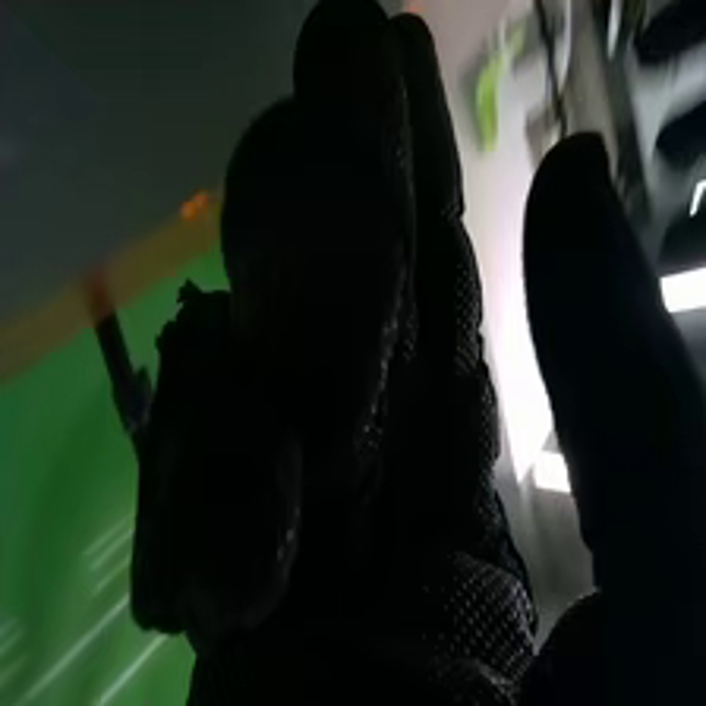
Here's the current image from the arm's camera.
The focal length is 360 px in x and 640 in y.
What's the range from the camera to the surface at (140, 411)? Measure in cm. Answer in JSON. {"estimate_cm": 38.6}
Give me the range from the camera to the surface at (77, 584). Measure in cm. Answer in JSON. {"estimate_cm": 106.5}
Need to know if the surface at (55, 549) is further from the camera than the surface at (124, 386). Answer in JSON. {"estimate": true}
